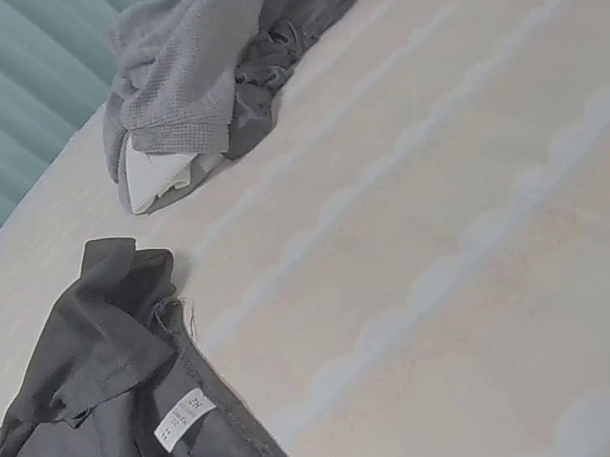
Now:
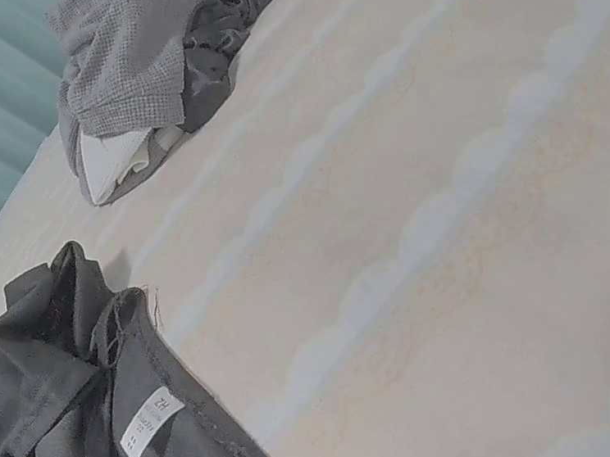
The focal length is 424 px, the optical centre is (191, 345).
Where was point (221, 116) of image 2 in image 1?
[262, 150]
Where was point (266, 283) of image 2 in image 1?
[295, 311]
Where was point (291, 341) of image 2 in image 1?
[313, 362]
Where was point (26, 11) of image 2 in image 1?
[68, 6]
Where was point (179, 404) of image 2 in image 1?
[211, 405]
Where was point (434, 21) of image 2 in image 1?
[462, 98]
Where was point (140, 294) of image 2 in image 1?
[177, 305]
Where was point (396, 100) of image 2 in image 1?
[420, 167]
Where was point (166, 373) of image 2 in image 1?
[199, 377]
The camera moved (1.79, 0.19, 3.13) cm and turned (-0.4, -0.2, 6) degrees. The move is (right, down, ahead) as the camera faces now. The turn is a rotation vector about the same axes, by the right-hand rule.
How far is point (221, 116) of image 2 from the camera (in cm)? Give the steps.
In image 1: (262, 150)
Lens distortion: too large to triangulate
Estimated depth: about 25.9 cm
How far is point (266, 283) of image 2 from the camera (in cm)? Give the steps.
In image 1: (295, 311)
Lens distortion: small
Corrected for the turn = (295, 311) rotated by (0.4, 0.2, -6) degrees = (292, 297)
Disparity in x = 292 - 266 = 26 px
Pixels from centre = 292 - 191 = 101 px
Depth = (focal length * move right - pixels from centre * move ahead) / disparity = (424 * 1.79 - 101 * 3.13) / 26 = (758.96 - 316.13) / 26 = 442.83 / 26 = 17.0 cm
